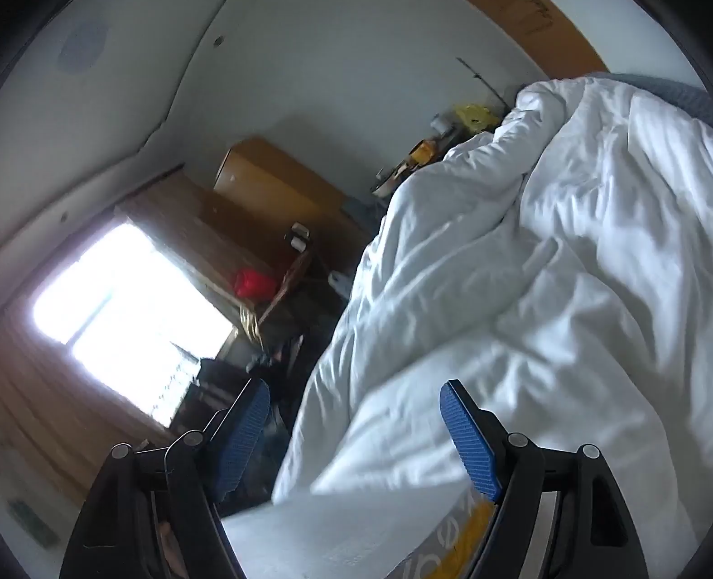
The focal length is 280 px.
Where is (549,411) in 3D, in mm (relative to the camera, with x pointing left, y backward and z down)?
(-184, -199, 111)

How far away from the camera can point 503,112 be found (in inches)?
71.90

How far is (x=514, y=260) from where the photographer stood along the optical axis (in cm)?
44.6

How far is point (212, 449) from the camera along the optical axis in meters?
0.065

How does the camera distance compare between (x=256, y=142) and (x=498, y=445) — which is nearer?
(x=498, y=445)

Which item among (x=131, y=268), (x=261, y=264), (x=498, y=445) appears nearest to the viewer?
(x=498, y=445)

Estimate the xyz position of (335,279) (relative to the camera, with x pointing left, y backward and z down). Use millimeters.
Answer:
(144, -1955, -73)

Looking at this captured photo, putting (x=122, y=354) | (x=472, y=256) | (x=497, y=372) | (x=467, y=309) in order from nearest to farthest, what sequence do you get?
(x=497, y=372)
(x=467, y=309)
(x=472, y=256)
(x=122, y=354)

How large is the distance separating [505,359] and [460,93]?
2.528m

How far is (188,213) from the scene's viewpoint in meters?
2.385

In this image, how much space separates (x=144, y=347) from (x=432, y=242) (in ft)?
7.538

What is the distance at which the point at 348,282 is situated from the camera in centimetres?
193.1

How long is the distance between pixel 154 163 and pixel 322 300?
251.1 cm

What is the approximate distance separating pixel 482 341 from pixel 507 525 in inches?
12.43

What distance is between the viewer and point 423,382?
0.322 m

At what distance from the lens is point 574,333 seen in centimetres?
22.8

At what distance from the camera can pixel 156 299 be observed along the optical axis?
197.1cm

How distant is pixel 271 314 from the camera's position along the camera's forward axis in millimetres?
2327

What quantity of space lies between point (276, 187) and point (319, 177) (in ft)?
1.849

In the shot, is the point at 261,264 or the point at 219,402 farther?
the point at 261,264

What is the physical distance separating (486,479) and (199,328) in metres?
2.510

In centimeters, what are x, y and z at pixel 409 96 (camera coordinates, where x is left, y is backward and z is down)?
(-46.3, -198.2, -169.7)

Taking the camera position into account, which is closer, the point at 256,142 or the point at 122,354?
the point at 122,354
